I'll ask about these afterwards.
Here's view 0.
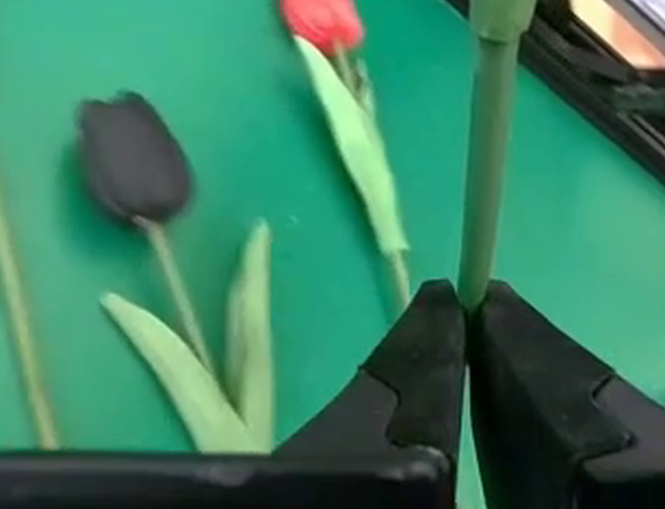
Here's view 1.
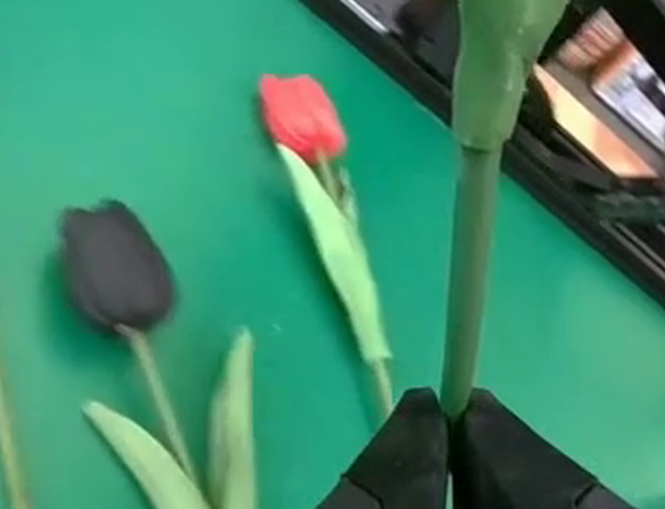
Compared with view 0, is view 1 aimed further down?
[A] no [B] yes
[A]
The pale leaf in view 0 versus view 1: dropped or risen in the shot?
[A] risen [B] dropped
[A]
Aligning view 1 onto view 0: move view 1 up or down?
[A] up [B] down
[A]
